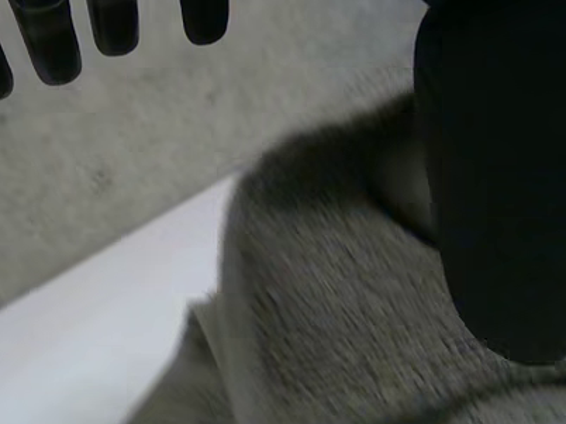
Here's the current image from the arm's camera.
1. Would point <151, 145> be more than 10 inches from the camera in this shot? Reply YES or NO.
YES
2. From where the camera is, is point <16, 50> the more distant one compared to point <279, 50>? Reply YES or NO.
NO
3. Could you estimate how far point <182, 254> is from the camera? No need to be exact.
22 inches
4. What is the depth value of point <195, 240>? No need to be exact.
23 inches
